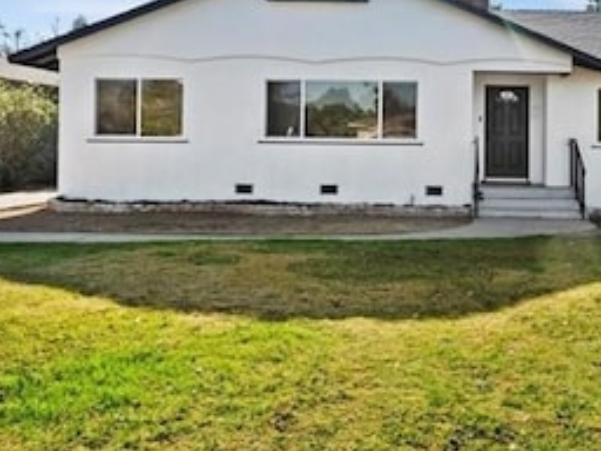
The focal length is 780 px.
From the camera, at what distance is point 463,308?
681 centimetres

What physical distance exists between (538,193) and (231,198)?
5986 millimetres

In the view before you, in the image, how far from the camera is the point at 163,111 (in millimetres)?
16104

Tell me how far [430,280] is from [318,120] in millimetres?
7903

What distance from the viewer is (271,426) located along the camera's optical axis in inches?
178

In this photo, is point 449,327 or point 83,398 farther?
point 449,327

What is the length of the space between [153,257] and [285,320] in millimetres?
3850

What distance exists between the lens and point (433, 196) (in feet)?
49.3

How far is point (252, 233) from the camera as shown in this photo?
41.4 ft

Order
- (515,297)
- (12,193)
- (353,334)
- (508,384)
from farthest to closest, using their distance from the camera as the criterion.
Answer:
(12,193), (515,297), (353,334), (508,384)

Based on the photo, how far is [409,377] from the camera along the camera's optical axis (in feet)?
16.6

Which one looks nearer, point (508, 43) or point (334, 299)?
point (334, 299)

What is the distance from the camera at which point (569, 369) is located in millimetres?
5042

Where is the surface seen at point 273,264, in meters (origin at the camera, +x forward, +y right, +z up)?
(9.27, -0.26, -0.43)

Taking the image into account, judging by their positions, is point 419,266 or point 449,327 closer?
point 449,327

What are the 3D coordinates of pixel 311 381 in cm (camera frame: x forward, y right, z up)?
(507, 9, -96)

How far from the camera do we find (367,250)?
10340 mm

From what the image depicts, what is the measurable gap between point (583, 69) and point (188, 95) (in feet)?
25.6

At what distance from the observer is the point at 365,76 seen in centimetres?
1509

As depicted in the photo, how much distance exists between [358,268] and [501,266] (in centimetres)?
164

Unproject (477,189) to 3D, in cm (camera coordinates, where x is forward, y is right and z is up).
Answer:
(1494, 344, 69)

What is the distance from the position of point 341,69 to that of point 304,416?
11.4 metres

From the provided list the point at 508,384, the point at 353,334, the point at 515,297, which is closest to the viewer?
the point at 508,384
